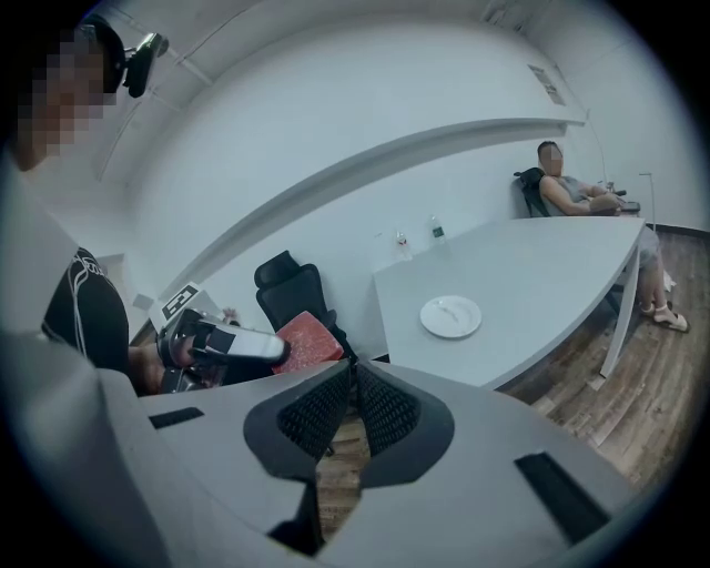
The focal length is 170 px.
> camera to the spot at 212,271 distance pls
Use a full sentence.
The spot at 212,271 appears at a camera distance of 1193 millimetres.
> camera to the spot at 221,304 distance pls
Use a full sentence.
The spot at 221,304 appears at a camera distance of 1271 millimetres.
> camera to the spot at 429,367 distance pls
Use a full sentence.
The spot at 429,367 appears at a camera distance of 256 millimetres.
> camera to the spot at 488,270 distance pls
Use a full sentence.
The spot at 488,270 appears at a camera distance of 453 millimetres.
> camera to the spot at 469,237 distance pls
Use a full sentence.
The spot at 469,237 appears at a camera distance of 885 millimetres.
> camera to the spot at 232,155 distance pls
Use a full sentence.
The spot at 232,155 appears at a camera distance of 847 millimetres.
